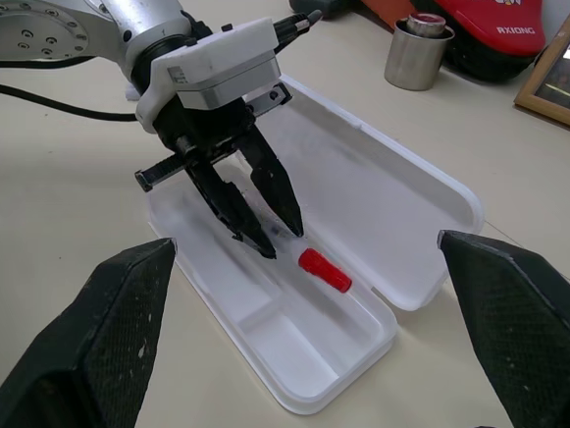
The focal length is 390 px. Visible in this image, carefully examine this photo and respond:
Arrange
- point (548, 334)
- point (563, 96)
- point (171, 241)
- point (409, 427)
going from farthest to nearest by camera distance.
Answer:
point (563, 96)
point (409, 427)
point (171, 241)
point (548, 334)

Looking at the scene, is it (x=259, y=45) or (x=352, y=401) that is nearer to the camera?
(x=259, y=45)

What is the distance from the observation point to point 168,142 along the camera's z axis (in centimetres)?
23.3

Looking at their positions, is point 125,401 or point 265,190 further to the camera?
point 265,190

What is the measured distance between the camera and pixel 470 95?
21.00 inches

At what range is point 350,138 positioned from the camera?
243 mm

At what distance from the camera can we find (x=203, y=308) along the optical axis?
0.851 feet

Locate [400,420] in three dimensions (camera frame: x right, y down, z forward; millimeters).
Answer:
(67, 120, 225)

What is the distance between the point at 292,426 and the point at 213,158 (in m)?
0.166

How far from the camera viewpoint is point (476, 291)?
0.087m

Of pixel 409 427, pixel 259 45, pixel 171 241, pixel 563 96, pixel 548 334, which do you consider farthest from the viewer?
pixel 563 96

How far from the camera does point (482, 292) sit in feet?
0.276

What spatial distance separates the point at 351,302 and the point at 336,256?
36mm

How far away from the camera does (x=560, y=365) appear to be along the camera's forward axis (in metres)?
0.062

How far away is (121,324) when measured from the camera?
0.067 m

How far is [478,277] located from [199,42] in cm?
14.9

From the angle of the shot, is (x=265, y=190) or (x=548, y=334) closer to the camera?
(x=548, y=334)

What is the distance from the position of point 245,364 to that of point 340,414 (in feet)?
0.205

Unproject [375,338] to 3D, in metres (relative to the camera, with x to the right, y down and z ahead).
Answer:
(0.059, 0.081, 0.255)

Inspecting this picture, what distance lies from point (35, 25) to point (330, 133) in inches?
7.35

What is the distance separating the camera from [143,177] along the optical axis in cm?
23.4

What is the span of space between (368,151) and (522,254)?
0.168 meters

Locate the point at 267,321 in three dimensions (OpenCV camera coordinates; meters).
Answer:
(-0.012, 0.071, 0.255)
